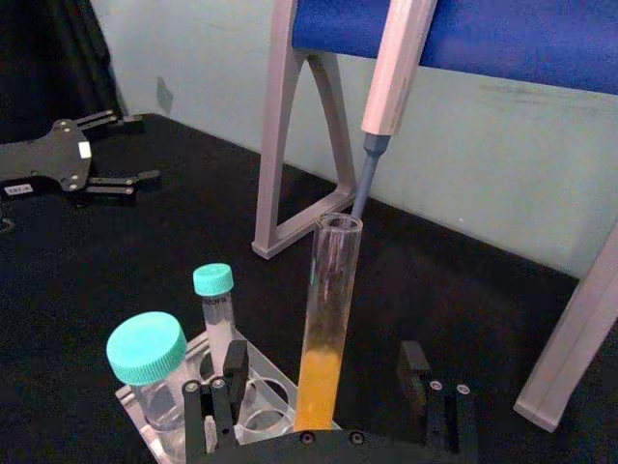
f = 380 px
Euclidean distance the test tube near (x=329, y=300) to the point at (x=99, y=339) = 26.8 centimetres
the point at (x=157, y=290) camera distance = 37.6 centimetres
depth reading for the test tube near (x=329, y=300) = 15.2 centimetres
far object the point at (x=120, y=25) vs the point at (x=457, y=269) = the point at (x=120, y=25)
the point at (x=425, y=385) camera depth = 14.1 centimetres
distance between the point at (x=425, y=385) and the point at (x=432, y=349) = 18.5 centimetres
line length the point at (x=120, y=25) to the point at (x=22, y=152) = 56.9 centimetres
